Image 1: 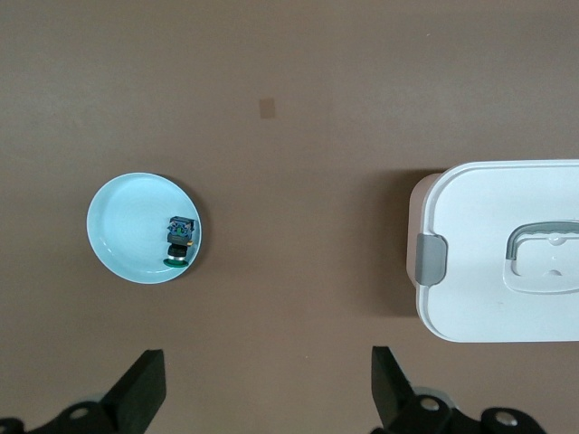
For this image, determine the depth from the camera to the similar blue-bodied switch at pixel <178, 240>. about 554 mm
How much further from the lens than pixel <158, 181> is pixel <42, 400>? about 89 mm
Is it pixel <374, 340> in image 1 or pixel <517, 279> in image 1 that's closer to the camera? pixel <517, 279> in image 1
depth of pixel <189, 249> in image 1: about 575 mm
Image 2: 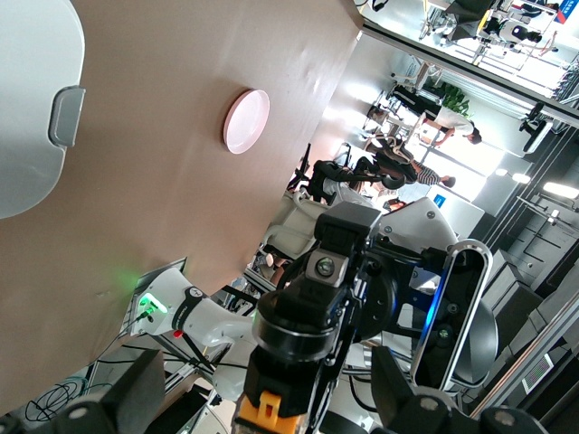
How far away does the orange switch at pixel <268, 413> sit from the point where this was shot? about 189 mm
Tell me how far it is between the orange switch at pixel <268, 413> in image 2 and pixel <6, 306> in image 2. about 648 mm
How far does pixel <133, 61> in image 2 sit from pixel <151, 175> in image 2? about 253 mm
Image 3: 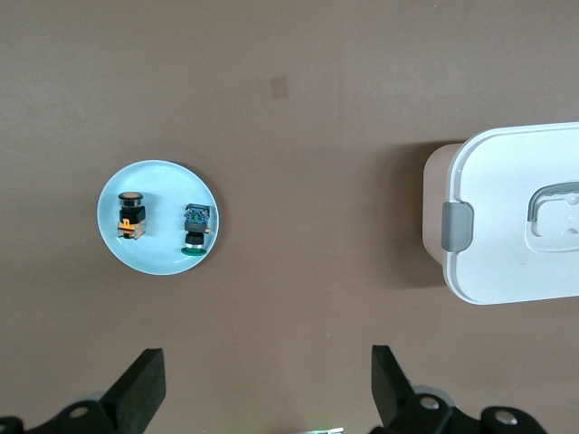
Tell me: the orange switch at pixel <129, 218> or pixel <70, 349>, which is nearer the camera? the orange switch at pixel <129, 218>
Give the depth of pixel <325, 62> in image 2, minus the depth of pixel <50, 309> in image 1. 620 mm
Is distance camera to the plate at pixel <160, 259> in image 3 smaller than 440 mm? no
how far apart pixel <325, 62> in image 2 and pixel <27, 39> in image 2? about 1075 mm
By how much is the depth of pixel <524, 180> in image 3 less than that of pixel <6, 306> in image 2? 177 mm
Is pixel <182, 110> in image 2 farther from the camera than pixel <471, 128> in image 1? yes
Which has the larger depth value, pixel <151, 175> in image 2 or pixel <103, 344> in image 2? pixel <103, 344> in image 2
